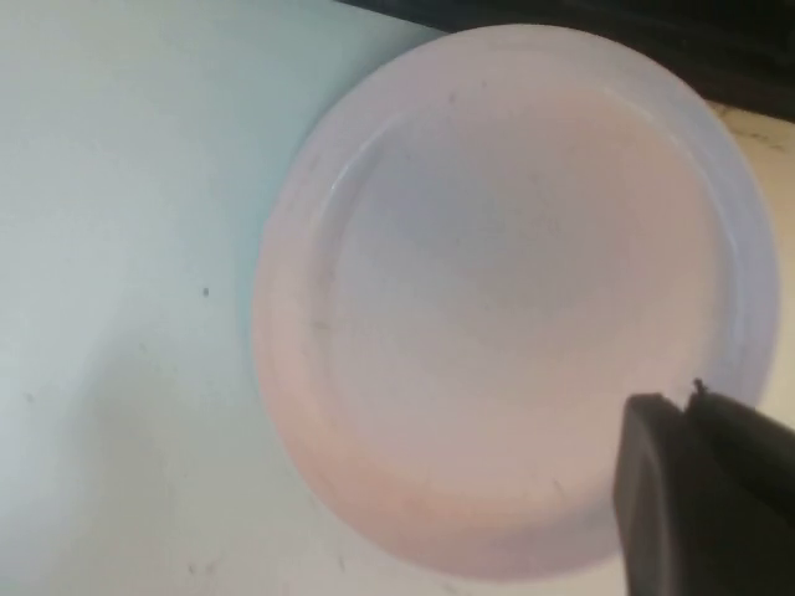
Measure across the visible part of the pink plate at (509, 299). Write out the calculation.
Physical size ≈ 19.7 cm
Edge pixels: (316, 493), (697, 96)
Apparent size = √((697 - 316)² + (493 - 96)²) = 550 px
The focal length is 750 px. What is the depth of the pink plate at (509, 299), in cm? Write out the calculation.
Distance = focal length · physical size / apparent size = 750 · 19.7 / 550 = 26.9 cm
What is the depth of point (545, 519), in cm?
25.7
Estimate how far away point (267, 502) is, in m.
0.322
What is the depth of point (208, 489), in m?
0.340
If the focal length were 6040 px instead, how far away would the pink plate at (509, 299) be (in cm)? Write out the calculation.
Distance = focal length · physical size / apparent size = 6040 · 19.7 / 550 = 216.3 cm
